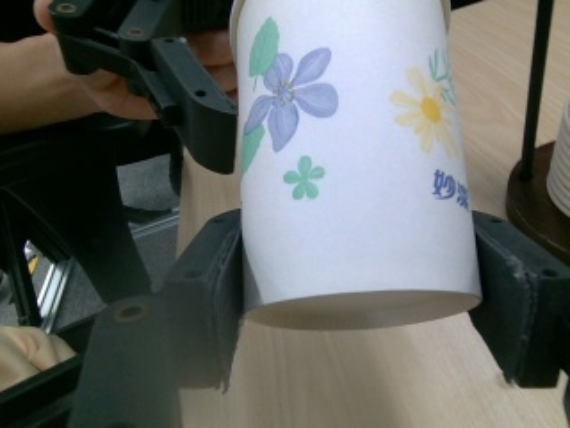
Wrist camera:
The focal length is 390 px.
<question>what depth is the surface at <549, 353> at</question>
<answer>6.5 cm.</answer>
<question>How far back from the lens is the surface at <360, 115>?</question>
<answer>6.6 cm.</answer>
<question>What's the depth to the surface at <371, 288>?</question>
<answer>6.1 cm.</answer>
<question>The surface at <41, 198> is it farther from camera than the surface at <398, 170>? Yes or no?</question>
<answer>Yes.</answer>
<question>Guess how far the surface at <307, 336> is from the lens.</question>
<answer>19.8 cm.</answer>
